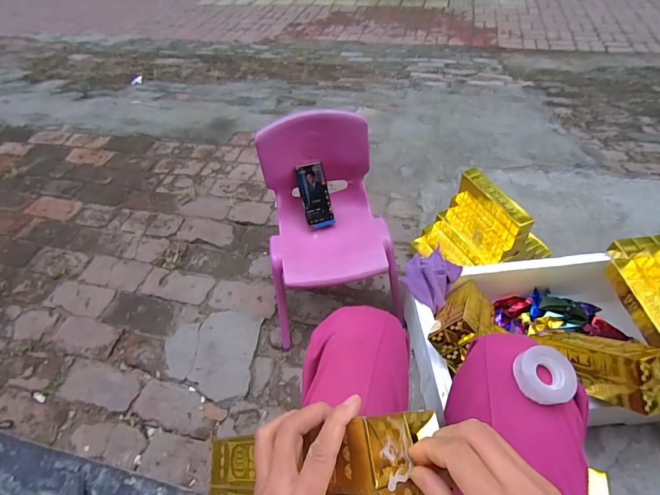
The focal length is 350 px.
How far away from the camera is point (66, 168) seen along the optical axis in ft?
5.03

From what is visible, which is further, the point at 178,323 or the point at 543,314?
the point at 178,323

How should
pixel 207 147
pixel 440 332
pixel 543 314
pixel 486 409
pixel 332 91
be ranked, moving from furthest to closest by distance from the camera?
pixel 332 91 → pixel 207 147 → pixel 543 314 → pixel 440 332 → pixel 486 409

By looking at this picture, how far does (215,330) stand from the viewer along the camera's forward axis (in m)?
1.03

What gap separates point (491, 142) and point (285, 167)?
0.97 meters

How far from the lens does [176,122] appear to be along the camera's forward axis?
67.43 inches

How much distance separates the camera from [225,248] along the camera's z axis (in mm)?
1231

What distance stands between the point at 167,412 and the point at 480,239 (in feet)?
3.08

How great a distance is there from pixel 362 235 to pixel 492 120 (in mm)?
1118

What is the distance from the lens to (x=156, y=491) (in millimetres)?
781

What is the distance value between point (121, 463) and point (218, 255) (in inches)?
24.81

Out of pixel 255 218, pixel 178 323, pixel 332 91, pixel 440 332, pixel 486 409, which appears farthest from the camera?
pixel 332 91

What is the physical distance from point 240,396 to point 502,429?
2.290 feet

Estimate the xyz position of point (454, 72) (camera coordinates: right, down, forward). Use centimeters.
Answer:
(74.8, -104.8, 211.3)

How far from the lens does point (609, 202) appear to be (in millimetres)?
1125

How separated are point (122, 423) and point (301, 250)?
2.091 feet

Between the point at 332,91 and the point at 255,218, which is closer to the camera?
the point at 255,218

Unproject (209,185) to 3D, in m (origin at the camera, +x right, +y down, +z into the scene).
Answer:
(-0.484, -0.248, 1.412)

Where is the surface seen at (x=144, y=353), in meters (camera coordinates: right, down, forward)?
(-0.536, 0.307, 1.020)

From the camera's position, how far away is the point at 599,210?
43.57 inches

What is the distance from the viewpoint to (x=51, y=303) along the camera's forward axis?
1138mm

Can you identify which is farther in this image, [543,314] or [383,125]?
[383,125]

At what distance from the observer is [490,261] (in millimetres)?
917
